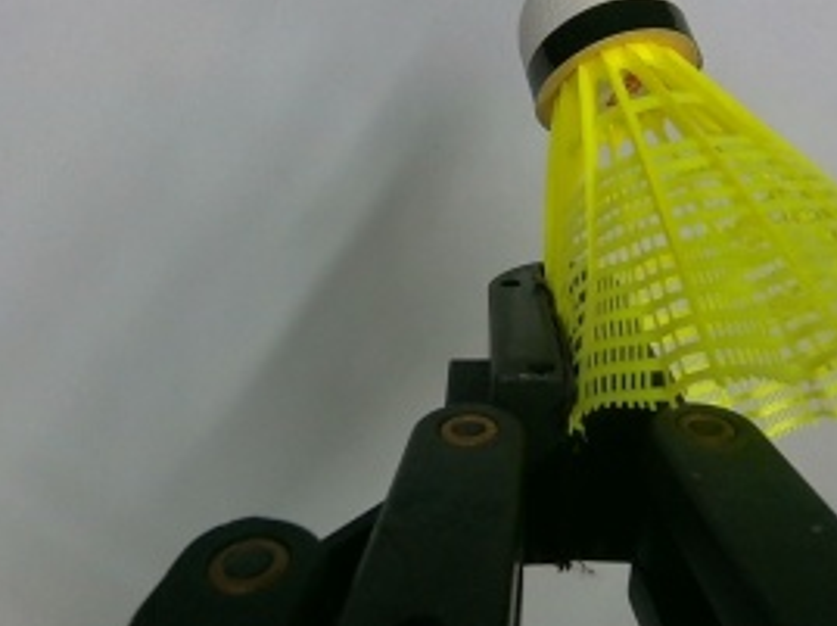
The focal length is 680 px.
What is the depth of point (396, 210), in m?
0.195
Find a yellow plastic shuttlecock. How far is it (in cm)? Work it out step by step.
Location: (748, 303)
Endpoints: (576, 364), (792, 149)
Size in the image = √((792 - 576)² + (364 - 149)²) = 305 px
Real size ≈ 3.8 cm
Distance from the camera = focal length × real size / size in the image = 680 × 3.8 / 305 = 8.5 cm
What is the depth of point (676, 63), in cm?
8.3
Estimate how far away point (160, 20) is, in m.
0.193
